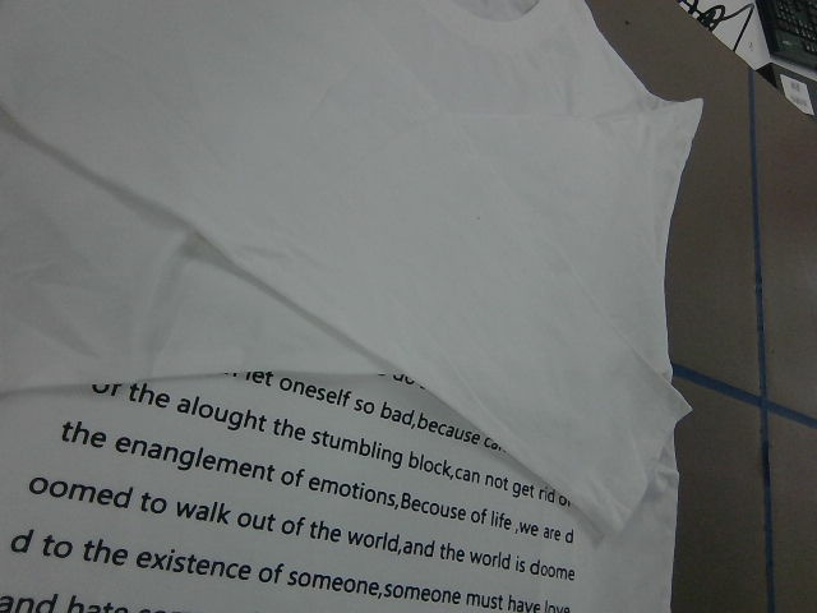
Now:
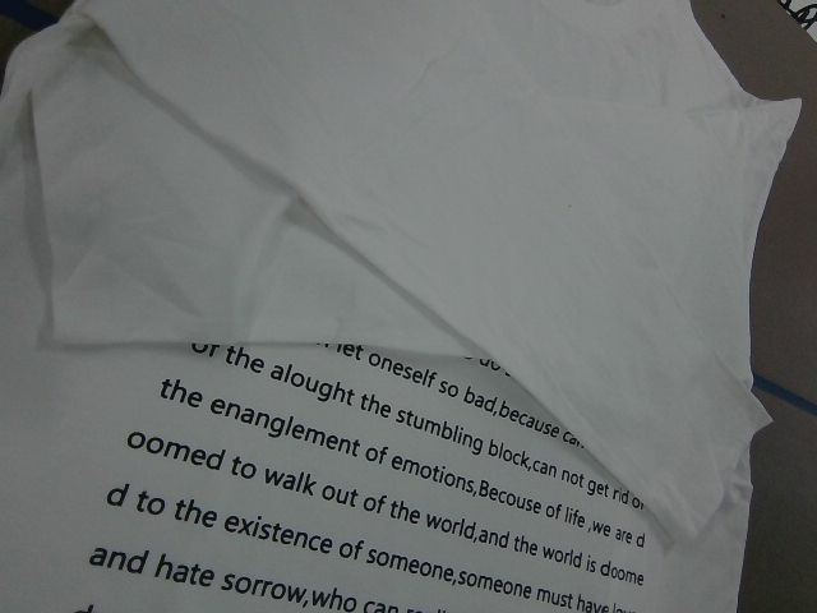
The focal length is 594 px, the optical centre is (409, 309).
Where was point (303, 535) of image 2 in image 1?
[219, 564]
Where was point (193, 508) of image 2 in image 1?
[102, 548]
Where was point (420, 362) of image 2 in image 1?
[333, 382]
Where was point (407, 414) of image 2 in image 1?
[323, 435]
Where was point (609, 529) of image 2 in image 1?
[537, 528]
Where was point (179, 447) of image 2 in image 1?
[84, 489]
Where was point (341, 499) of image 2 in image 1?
[258, 525]
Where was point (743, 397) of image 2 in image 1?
[663, 389]
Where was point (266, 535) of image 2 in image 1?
[180, 568]
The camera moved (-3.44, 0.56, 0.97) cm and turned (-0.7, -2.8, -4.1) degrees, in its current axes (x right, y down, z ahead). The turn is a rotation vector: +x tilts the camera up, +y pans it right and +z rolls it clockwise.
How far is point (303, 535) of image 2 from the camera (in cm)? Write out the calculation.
In image 1: (219, 564)
Lens distortion: small
With the camera's turn undone = (219, 564) rotated by (0.7, 2.8, 4.1) degrees = (234, 539)
Parallax in x = 234 - 303 = -69 px
Pixels from centre = 234 - 409 = -175 px
Depth = (focal length · move right - pixels from centre · move ahead) / parallax = (594 · (-3.44) - (-175) · 0.97) / (-69) = (-2043.36 - (-169.75)) / (-69) = -1873.61 / (-69) = 27.2 cm
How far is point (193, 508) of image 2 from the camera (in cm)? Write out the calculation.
In image 1: (102, 548)
Lens distortion: small
With the camera's turn undone = (102, 548) rotated by (0.7, 2.8, 4.1) degrees = (124, 513)
Parallax in x = 124 - 193 = -69 px
Pixels from centre = 124 - 409 = -285 px
Depth = (focal length · move right - pixels from centre · move ahead) / parallax = (594 · (-3.44) - (-285) · 0.97) / (-69) = (-2043.36 - (-276.45)) / (-69) = -1766.91 / (-69) = 25.6 cm
